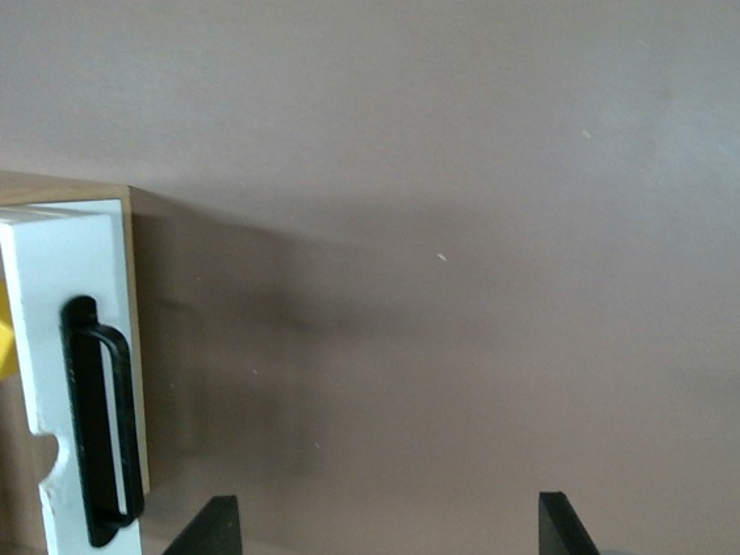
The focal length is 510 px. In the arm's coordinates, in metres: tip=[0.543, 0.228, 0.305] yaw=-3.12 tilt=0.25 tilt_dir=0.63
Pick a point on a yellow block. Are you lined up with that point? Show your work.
Yellow block: at (7, 353)
Spot straight below the gripper: (477, 296)
Gap right in the picture: about -0.324 m
Gap up in the picture: about -0.015 m
Picture right, in the arm's axes = (cos(yaw), sin(yaw)) = (cos(-3.12), sin(-3.12)) = (-1.000, -0.022)
Picture up, in the arm's axes = (-sin(yaw), cos(yaw)) = (0.022, -1.000)
Move = gap right * picture right + gap up * picture up = -0.324 * (-1.000, -0.022) + (-0.015) * (0.022, -1.000) = (0.324, 0.022) m
Target = tip + move = (0.543, 0.228) + (0.324, 0.022) = (0.867, 0.250) m
Length of the move = sqrt(0.324^2 + 0.022^2) = 0.325 m
Lined up (within 0.02 m)? 0.325 >= 0.02, so no
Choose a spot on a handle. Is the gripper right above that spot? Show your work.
Handle: at (85, 335)
Spot straight below the gripper: (477, 296)
Gap right in the picture: about -0.253 m
Gap up in the picture: about 0.002 m
Picture right, in the arm's axes = (cos(yaw), sin(yaw)) = (cos(-3.12), sin(-3.12)) = (-1.000, -0.022)
Picture up, in the arm's axes = (-sin(yaw), cos(yaw)) = (0.022, -1.000)
Move = gap right * picture right + gap up * picture up = -0.253 * (-1.000, -0.022) + 0.002 * (0.022, -1.000) = (0.253, 0.004) m
Target = tip + move = (0.543, 0.228) + (0.253, 0.004) = (0.796, 0.232) m
Length of the move = sqrt(0.253^2 + 0.004^2) = 0.253 m
Lined up (within 0.02 m)? 0.253 >= 0.02, so no
